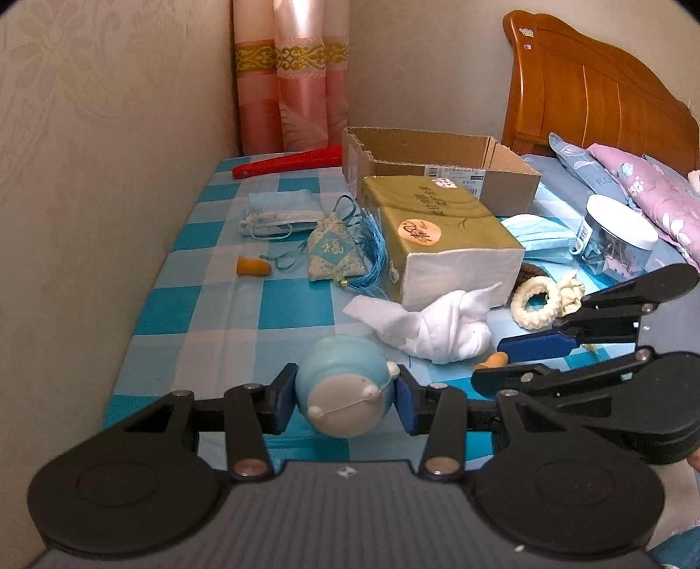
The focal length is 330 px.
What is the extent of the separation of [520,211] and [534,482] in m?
0.399

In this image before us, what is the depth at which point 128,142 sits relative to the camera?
0.209 metres

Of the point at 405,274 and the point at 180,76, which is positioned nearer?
the point at 405,274

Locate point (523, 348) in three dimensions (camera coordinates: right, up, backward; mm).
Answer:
(115, -35, -187)

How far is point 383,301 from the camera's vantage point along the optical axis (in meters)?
0.209

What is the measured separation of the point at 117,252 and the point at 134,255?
29 mm

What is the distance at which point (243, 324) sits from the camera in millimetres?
233

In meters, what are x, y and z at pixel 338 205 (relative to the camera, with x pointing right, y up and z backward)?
(-0.009, 0.104, -0.375)

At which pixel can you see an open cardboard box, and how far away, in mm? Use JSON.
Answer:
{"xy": [438, 153], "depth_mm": 436}

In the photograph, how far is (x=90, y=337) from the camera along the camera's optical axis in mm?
166

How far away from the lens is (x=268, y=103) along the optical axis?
57.9 centimetres

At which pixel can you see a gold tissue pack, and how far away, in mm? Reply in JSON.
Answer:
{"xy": [438, 237], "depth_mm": 211}

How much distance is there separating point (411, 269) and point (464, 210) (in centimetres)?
8.4

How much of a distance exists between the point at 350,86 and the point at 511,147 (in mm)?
651

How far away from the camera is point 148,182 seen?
254 mm

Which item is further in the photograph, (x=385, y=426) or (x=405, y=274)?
(x=405, y=274)

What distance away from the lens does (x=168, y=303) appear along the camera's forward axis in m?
0.248

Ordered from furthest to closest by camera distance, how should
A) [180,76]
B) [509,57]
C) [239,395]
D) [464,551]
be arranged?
1. [509,57]
2. [180,76]
3. [239,395]
4. [464,551]

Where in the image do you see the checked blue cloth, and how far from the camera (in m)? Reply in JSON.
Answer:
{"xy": [228, 307], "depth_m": 0.247}

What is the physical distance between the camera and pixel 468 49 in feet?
3.031

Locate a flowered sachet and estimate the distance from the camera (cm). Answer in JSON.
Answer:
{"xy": [328, 254], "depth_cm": 27.1}
